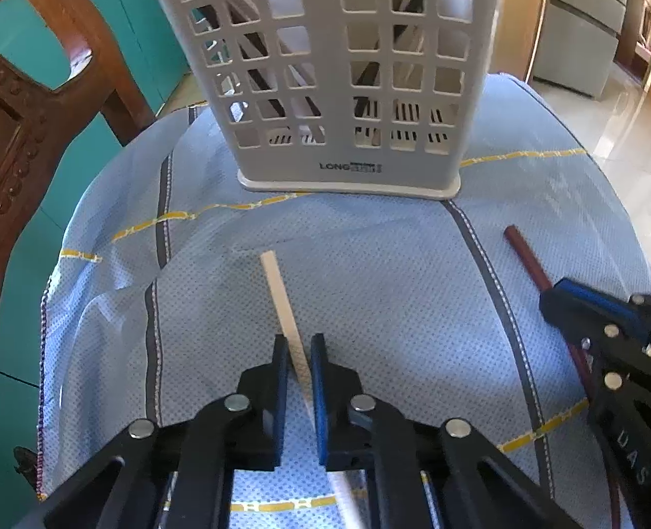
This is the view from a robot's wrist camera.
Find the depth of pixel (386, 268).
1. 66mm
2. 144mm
2
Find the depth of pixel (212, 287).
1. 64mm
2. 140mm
2
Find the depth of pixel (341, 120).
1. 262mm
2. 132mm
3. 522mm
2
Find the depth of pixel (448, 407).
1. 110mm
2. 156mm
1
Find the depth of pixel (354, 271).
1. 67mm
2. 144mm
2
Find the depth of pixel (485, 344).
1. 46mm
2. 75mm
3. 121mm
3
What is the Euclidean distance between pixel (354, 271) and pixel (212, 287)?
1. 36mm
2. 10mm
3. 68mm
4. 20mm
3
